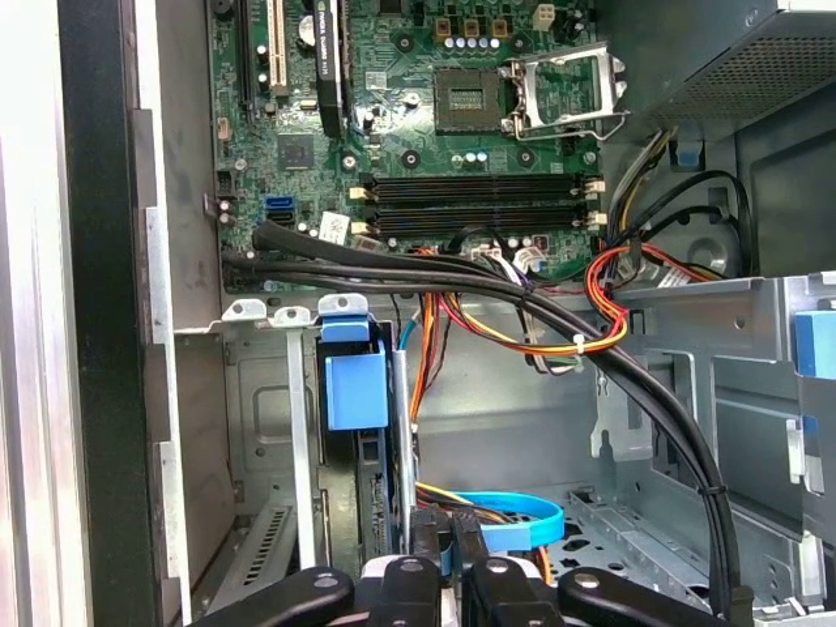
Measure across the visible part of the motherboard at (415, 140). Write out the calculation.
Physical span: about 24.4 cm
Opposite edges: (214, 140), (596, 140)
Span in the image = 596 - 214 = 382 px
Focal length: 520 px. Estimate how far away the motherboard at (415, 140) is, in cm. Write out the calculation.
Distance = focal length * physical span / span in the image = 520 * 24.4 / 382 = 33.2 cm
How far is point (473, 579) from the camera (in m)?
0.11
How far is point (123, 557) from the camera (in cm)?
15.9
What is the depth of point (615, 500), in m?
0.34
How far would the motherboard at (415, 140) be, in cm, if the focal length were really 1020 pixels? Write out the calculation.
Distance = focal length * physical span / span in the image = 1020 * 24.4 / 382 = 65.2 cm
